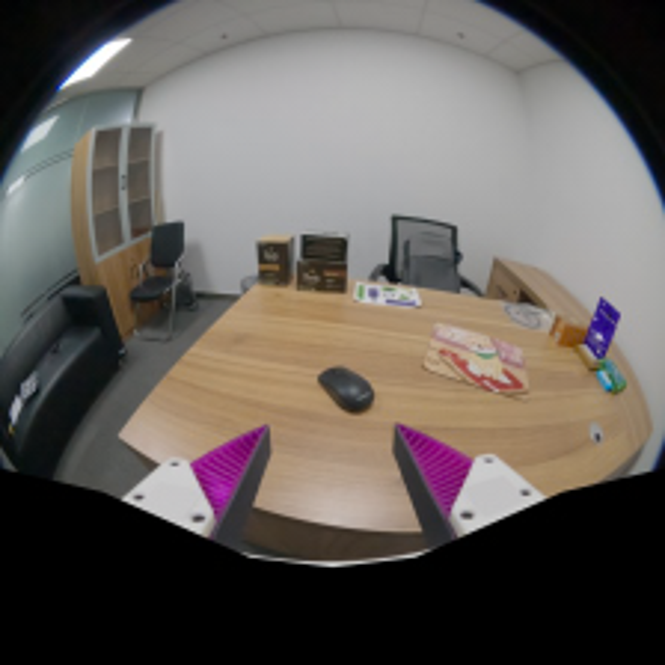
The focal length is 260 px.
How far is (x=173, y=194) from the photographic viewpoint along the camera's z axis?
69.11 inches

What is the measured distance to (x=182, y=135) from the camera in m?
1.418

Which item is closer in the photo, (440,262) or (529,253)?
(440,262)

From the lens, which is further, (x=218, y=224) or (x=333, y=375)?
(x=218, y=224)

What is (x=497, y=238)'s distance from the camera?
162.0 centimetres

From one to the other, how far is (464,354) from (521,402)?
17.6cm

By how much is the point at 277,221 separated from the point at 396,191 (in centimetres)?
92.1

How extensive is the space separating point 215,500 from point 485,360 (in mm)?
588

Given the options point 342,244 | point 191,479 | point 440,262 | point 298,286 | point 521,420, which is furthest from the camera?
point 440,262

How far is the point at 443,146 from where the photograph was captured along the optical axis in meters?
1.350

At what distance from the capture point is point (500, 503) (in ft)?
0.198

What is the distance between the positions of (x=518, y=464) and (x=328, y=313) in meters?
0.556

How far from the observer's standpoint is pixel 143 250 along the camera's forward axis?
5.672 ft

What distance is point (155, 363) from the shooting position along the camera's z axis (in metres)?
1.526

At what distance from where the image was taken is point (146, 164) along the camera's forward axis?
1353 millimetres

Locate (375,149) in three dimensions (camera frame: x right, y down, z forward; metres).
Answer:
(0.297, -1.261, 1.468)

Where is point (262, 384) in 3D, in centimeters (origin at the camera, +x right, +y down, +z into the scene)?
(-12.6, 9.6, 45.0)

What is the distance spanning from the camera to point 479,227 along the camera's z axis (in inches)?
63.59

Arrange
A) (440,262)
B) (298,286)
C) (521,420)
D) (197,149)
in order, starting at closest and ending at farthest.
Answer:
(521,420), (298,286), (440,262), (197,149)

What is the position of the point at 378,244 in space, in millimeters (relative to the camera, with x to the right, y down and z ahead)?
(343, -647, 1859)

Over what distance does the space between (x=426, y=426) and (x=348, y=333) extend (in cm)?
28.3

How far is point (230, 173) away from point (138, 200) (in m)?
0.832
